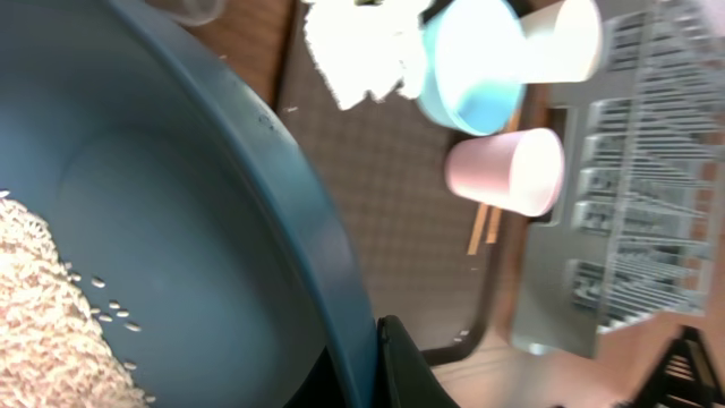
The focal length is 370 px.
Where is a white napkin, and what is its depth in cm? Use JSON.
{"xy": [364, 39], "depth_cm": 26.9}
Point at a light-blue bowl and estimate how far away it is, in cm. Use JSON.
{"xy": [474, 41], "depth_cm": 34.2}
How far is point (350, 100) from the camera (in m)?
0.29
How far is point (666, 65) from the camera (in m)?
0.52
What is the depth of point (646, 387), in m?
0.34
